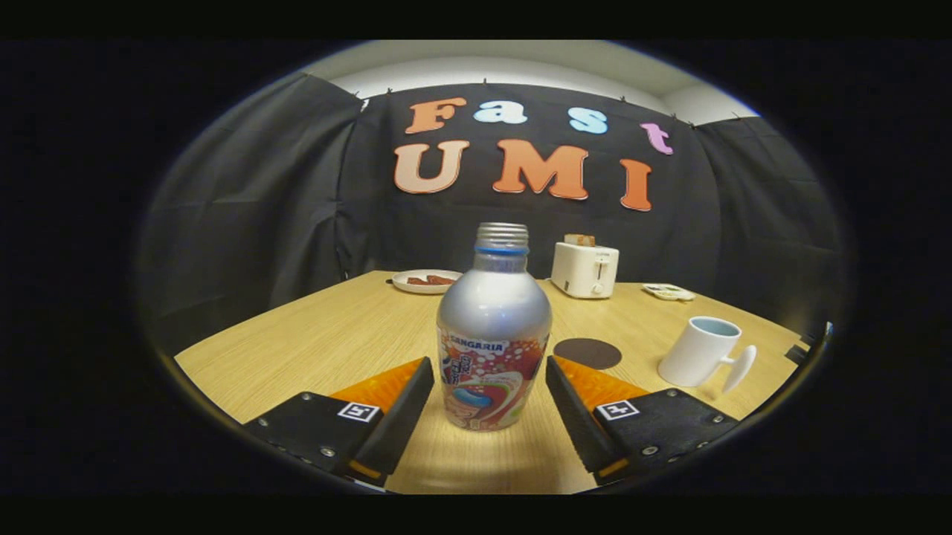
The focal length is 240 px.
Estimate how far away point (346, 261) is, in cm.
85.7
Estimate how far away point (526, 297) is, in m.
0.123
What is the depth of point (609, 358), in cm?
25.5
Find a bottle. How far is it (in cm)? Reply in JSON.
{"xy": [494, 334], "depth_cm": 11.5}
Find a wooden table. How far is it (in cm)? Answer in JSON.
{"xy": [335, 334], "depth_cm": 28.7}
